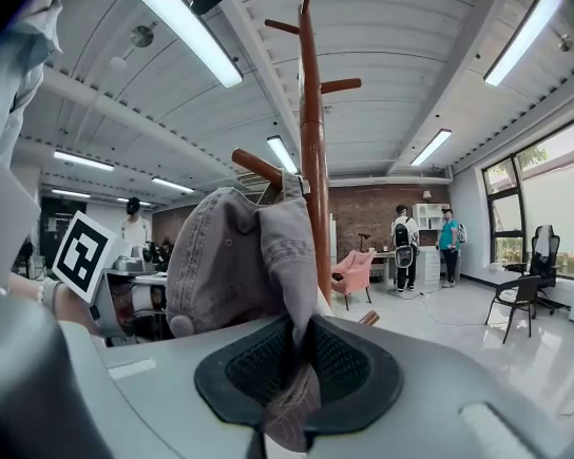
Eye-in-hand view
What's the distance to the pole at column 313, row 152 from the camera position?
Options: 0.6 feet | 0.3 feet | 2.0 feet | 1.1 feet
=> 0.6 feet
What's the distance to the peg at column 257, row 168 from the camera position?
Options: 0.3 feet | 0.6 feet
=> 0.6 feet
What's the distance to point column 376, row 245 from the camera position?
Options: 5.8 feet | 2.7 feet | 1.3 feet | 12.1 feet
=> 12.1 feet
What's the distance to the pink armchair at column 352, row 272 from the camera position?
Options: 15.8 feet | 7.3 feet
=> 7.3 feet
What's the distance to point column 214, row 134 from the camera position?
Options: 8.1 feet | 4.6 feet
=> 8.1 feet
